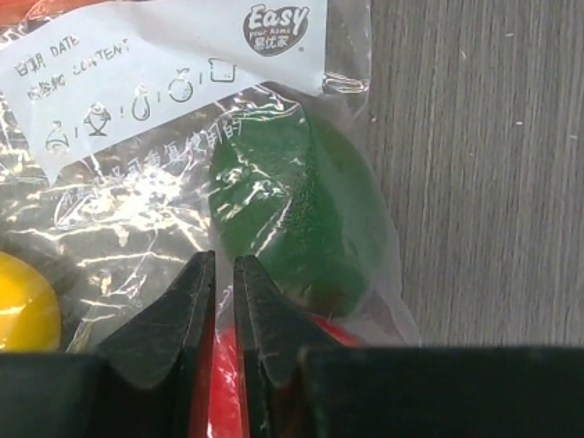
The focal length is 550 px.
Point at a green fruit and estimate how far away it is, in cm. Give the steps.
Pixel: (296, 200)
Edges: (217, 148), (385, 261)
Size in the image = sqrt((385 - 217)^2 + (261 - 148)^2) = 202 px
Actual size ≈ 7.9 cm
Distance = focal length * actual size / size in the image = 550 * 7.9 / 202 = 21.5 cm
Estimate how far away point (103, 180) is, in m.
0.24
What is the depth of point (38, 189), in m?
0.25
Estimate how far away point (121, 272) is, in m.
0.24
